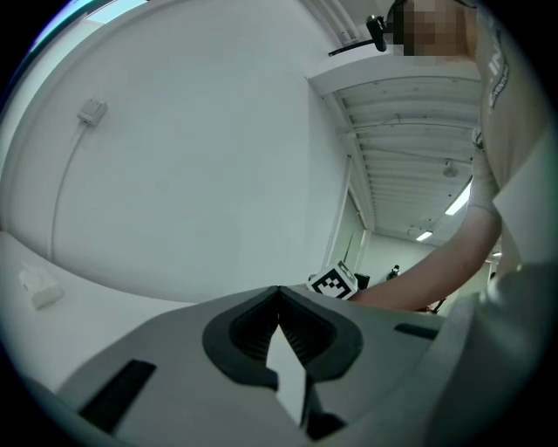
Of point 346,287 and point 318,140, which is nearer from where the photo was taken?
point 346,287

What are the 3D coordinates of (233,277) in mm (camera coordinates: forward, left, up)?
(612, 230, -272)

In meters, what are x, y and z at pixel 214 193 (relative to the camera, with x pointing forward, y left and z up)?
(0.494, 0.259, 0.119)

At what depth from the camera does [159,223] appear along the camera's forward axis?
363 millimetres

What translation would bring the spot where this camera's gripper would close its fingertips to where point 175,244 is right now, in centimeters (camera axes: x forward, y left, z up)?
(30.0, 39.0, -2.5)

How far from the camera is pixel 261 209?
0.68 metres

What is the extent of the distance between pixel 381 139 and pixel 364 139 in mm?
226

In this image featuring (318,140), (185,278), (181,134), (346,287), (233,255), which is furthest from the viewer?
(318,140)

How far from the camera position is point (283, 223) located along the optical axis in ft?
2.70

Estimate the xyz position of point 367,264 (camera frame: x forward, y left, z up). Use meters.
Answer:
(3.964, -3.067, -1.463)

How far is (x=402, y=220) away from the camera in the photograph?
2929mm

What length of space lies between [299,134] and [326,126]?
511 millimetres

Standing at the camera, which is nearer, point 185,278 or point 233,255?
point 185,278

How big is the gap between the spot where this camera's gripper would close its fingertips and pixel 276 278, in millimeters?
822

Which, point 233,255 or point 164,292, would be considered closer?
point 164,292

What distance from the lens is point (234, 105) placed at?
1.499 feet

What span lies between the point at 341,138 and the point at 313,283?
1684 millimetres

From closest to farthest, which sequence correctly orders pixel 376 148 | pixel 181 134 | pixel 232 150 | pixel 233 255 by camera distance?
1. pixel 181 134
2. pixel 232 150
3. pixel 233 255
4. pixel 376 148

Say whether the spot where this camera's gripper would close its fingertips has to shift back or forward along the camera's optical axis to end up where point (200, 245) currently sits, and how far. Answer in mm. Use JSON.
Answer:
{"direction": "forward", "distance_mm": 370}

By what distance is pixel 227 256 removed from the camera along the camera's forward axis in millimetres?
578

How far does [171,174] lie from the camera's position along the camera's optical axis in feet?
1.20

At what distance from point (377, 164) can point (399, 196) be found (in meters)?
1.10

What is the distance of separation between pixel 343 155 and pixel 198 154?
1.59m

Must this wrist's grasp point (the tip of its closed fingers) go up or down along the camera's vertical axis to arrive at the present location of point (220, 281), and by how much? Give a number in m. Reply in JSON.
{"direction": "down", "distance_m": 0.224}

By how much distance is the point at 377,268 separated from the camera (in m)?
3.79

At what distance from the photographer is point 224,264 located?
22.44 inches

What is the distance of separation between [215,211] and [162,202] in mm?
204
